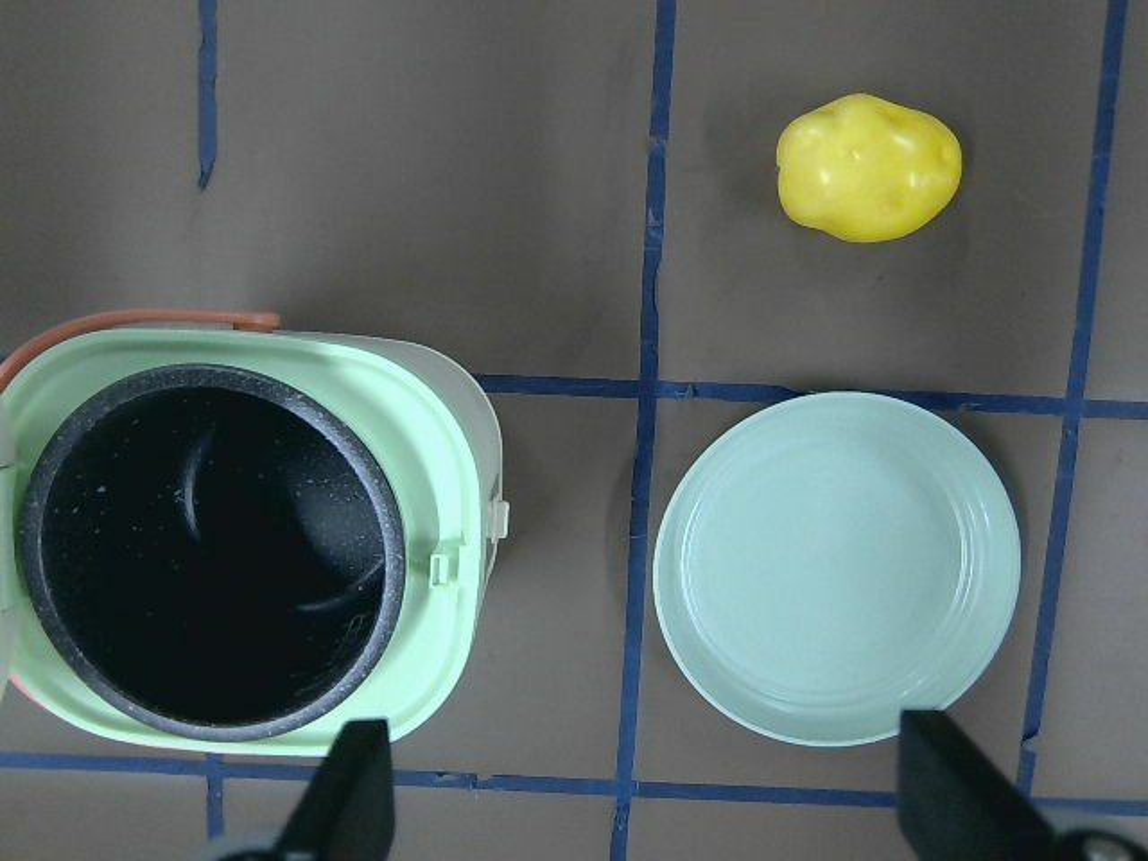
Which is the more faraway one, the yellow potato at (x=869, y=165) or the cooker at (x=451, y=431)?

Probably the yellow potato.

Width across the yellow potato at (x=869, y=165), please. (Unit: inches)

About 3.6 inches.

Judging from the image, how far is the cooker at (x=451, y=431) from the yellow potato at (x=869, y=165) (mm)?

I'd say 248 millimetres.

